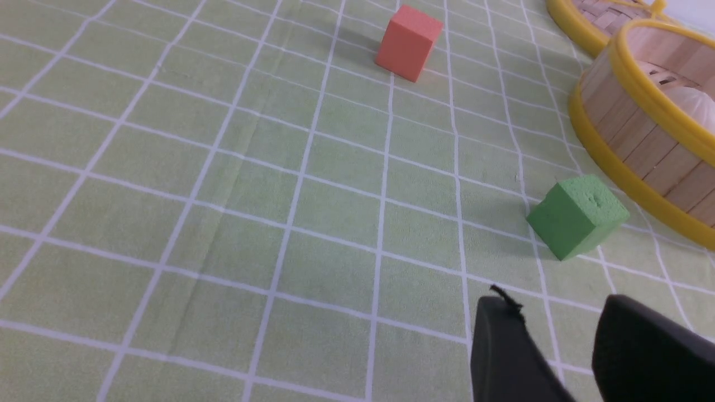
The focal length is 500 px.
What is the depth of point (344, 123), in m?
0.323
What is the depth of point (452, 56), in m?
0.430
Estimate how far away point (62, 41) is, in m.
0.291
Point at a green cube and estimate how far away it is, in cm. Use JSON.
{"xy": [579, 213], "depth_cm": 28.4}
